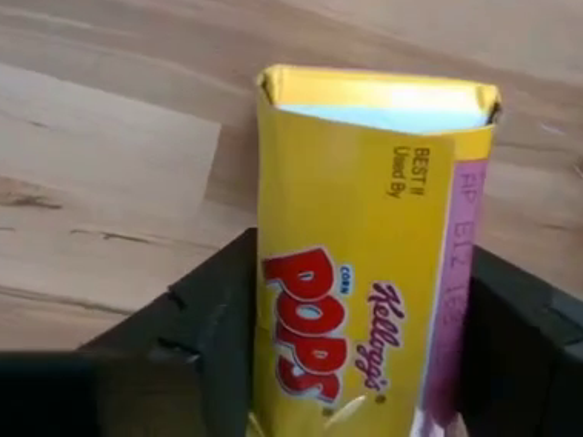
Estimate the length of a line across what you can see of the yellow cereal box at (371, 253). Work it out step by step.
Real size ≈ 3.3 cm
Edge pixels: (259, 251), (469, 255)
Apparent size = √((469 − 259)² + (255 − 251)²) = 210 px
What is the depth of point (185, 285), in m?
0.08
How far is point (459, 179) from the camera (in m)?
0.07
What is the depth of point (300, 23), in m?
0.19
